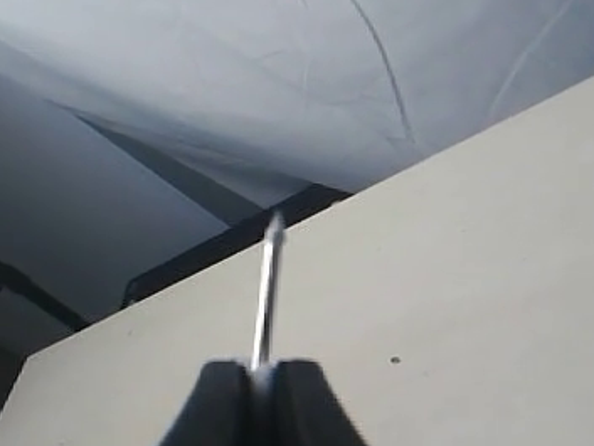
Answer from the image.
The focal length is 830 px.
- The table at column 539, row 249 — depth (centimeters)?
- 51.3 cm
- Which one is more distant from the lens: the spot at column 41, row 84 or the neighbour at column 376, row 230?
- I can't spot any neighbour.
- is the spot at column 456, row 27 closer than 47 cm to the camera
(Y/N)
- N
